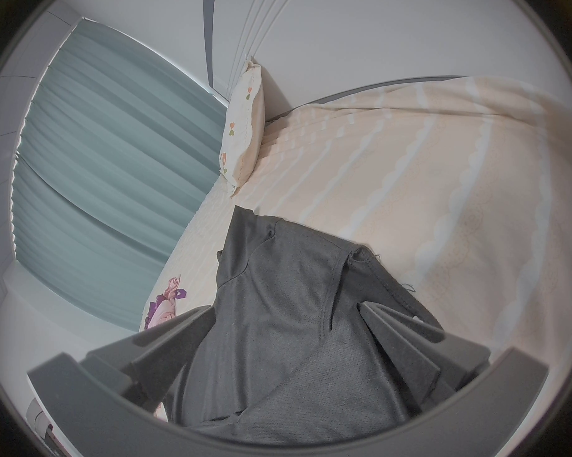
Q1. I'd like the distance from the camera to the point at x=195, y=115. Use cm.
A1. Along the camera's viewing axis, the point at x=195, y=115 is 105.3 cm out.

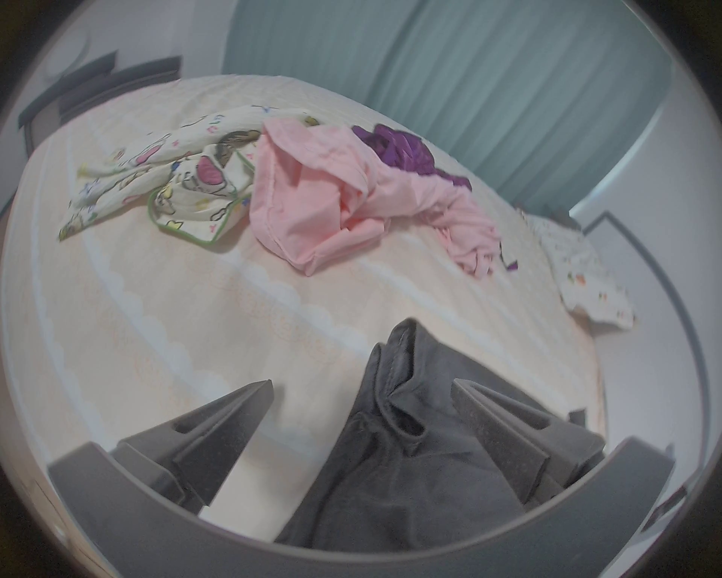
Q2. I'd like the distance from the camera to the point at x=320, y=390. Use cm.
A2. Along the camera's viewing axis, the point at x=320, y=390 is 11.7 cm out.

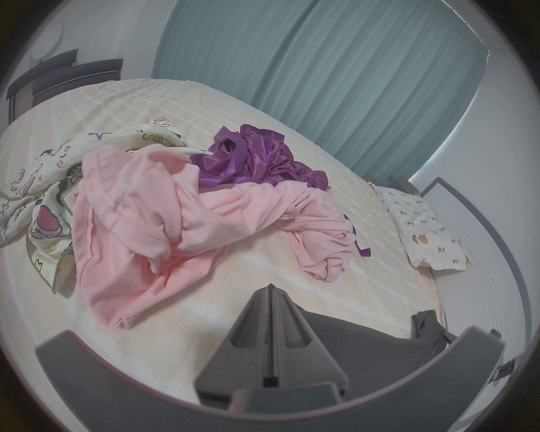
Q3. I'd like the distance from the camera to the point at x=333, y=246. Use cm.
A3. Along the camera's viewing axis, the point at x=333, y=246 is 18.8 cm out.

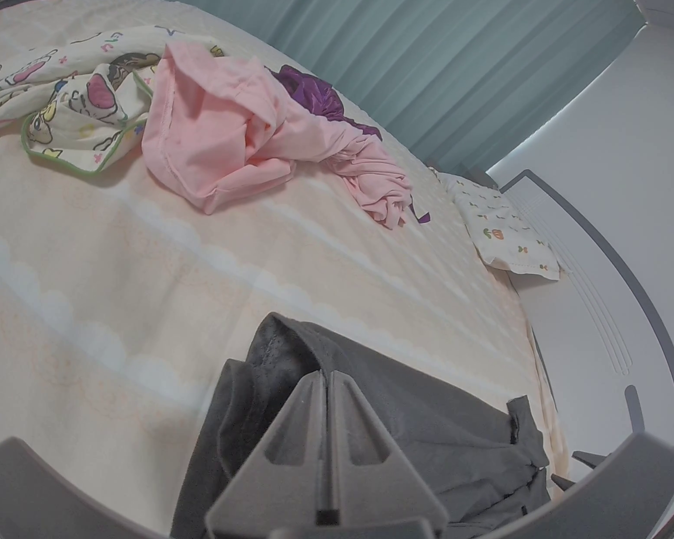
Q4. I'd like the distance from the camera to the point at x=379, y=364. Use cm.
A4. Along the camera's viewing axis, the point at x=379, y=364 is 16.0 cm out.

